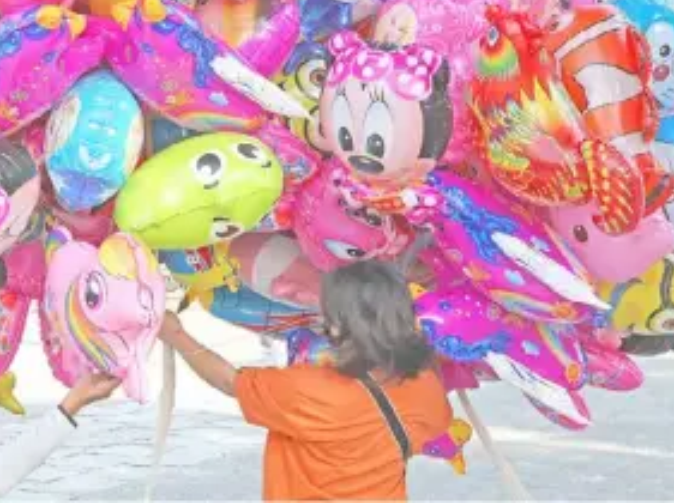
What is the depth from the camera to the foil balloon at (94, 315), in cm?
242.4
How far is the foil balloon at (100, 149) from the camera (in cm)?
253.5
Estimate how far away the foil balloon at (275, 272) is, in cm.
301.8
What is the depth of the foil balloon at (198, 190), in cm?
253.9
